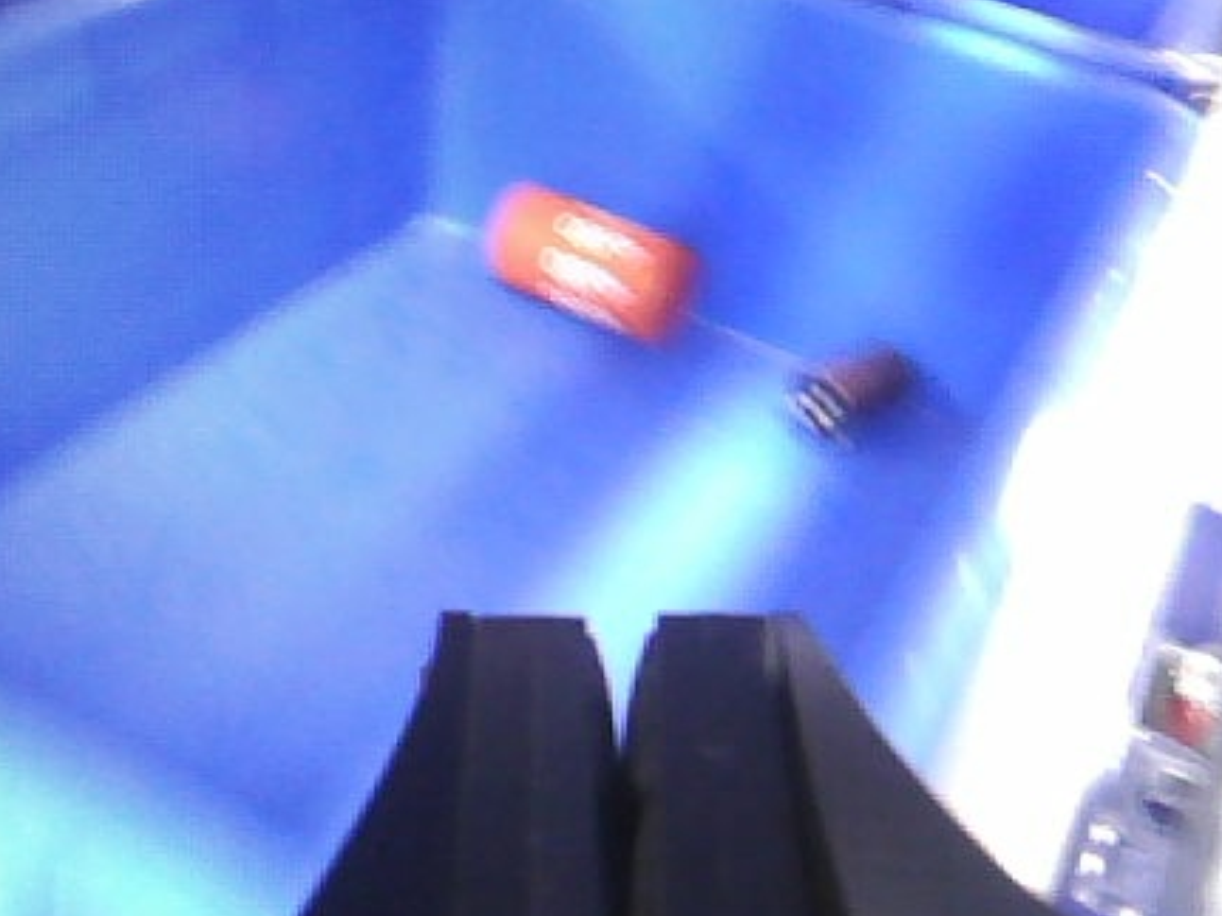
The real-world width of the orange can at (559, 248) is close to 4.5 centimeters.
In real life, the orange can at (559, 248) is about 9.4 centimeters long.
